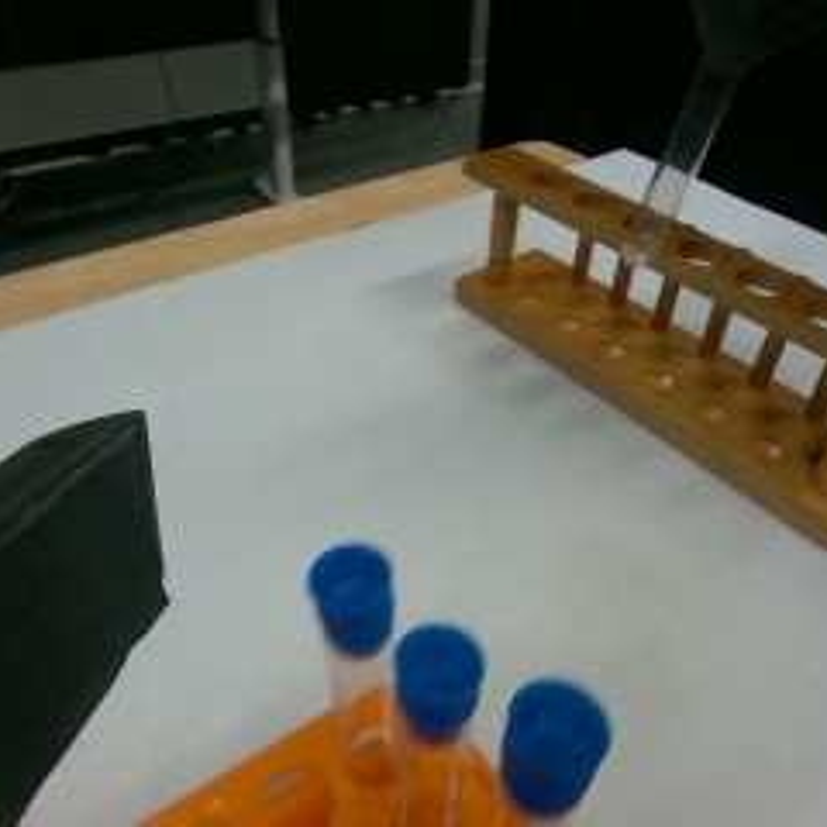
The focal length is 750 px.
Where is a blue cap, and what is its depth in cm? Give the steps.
Position in the image: (439, 659)
Edges: (441, 625), (441, 742)
Size in the image = 742 − 625 = 117 px
Real size ≈ 2.1 cm
Depth = focal length × real size ÷ size in the image = 750 × 2.1 ÷ 117 = 13.5 cm
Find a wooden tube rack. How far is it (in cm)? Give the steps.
Position in the image: (804, 456)
Edges: (637, 419), (723, 246)
Size in the image = √((723 − 637)² + (419 − 246)²) = 193 px
Real size ≈ 8.7 cm
Depth = focal length × real size ÷ size in the image = 750 × 8.7 ÷ 193 = 33.8 cm
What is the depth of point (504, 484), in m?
0.327
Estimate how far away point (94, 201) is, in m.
1.910
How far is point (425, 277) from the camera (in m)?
0.460
